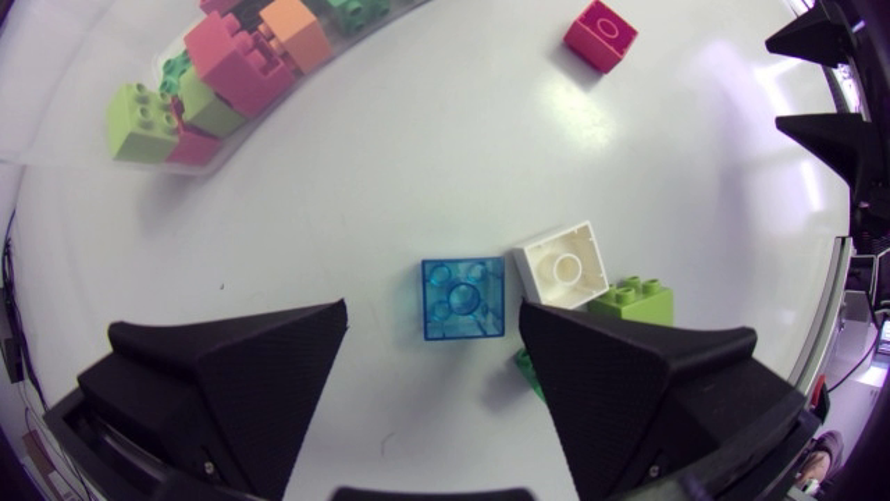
Question: Coming at the lime green brick seen at x=637, y=301 from the same side as the translucent blue brick seen at x=462, y=280: is that the right or left in the camera image? Answer in JSON.
Answer: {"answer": "left"}

Question: If you cropped inward from the right edge of this photo, which would be cut off first, the lime-green brick seen at x=209, y=113 or the lime green brick seen at x=637, y=301? Answer in JSON.
Answer: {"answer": "the lime green brick"}

Question: Rotate this image 180 degrees: would the lime-green brick seen at x=209, y=113 then appear higher than the lime green brick seen at x=637, y=301? Answer in JSON.
Answer: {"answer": "no"}

Question: Suppose the translucent blue brick seen at x=462, y=280 gets carried past the lime-green brick seen at x=209, y=113 to its far side. Would it go left or right across the image? Answer in JSON.
Answer: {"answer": "left"}

